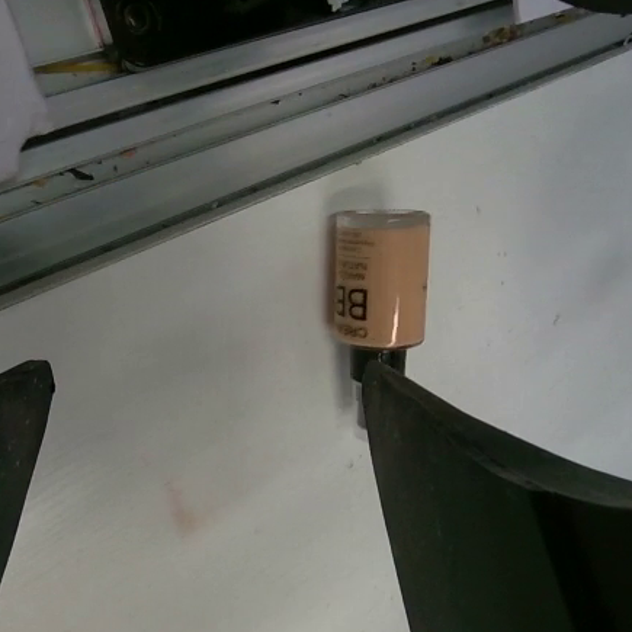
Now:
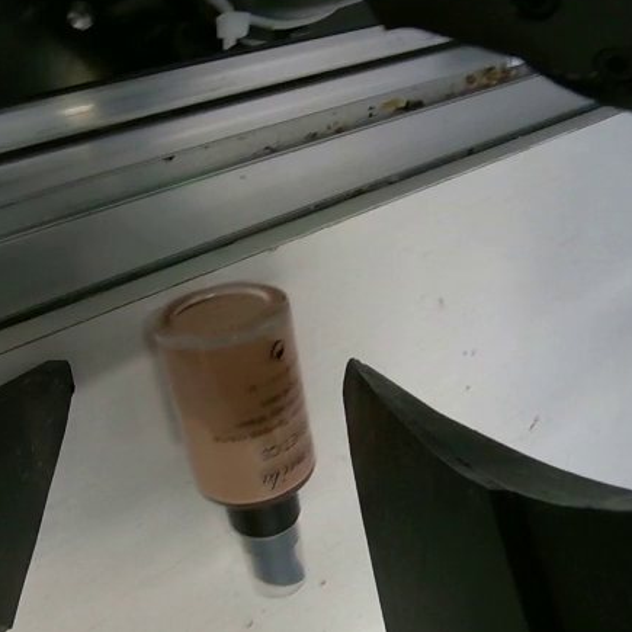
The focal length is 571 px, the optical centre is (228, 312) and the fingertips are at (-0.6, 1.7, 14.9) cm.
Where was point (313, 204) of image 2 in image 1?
[374, 137]
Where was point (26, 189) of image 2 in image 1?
[193, 121]
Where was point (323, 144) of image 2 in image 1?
[381, 90]
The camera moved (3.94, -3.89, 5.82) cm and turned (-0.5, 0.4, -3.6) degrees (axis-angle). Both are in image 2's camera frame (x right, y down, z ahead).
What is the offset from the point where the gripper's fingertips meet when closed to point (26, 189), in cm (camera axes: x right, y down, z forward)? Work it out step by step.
In image 1: (193, 121)
Lens distortion: small
Without the rotation = (193, 121) rotated by (0.5, -0.4, 3.6) degrees = (201, 113)
Parallax in x = 201 - 26 = 175 px
Pixels from centre = 201 - 228 = -27 px
Depth = (focal length * move right - pixels from centre * move ahead) / parallax = (571 * 3.94 - (-27) * 5.82) / 175 = (2249.74 - (-157.14)) / 175 = 2406.88 / 175 = 13.8 cm
Right of the camera = (x - centre x) * depth / focal length = (26 - 228) * 13.8 / 571 = -4.9 cm
Down from the camera = (y - centre y) * depth / focal length = (189 - 312) * 13.8 / 571 = -3.0 cm
From the fingertips = (right, down, depth) - fingertips = (-4.9, -3.0, 13.8) - (-0.6, 1.7, 14.9) = (-4.3, -4.7, -1.1) cm
Is that point where the fingertips would close? no
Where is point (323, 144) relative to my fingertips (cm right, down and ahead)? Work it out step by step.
In image 1: (381, 90)
Lens distortion: small
Without the rotation = (381, 90) rotated by (0.5, -0.4, 3.6) degrees = (391, 95)
Parallax in x = 391 - 323 = 68 px
Pixels from centre = 391 - 228 = 163 px
Depth = (focal length * move right - pixels from centre * move ahead) / parallax = (571 * 3.94 - 163 * 5.82) / 68 = (2249.74 - 948.66) / 68 = 1301.08 / 68 = 19.1 cm
Right of the camera = (x - centre x) * depth / focal length = (323 - 228) * 19.1 / 571 = 3.2 cm
Down from the camera = (y - centre y) * depth / focal length = (144 - 312) * 19.1 / 571 = -5.6 cm
From the fingertips = (right, down, depth) - fingertips = (3.2, -5.6, 19.1) - (-0.6, 1.7, 14.9) = (3.8, -7.3, 4.2) cm
Is that point where the fingertips would close? no
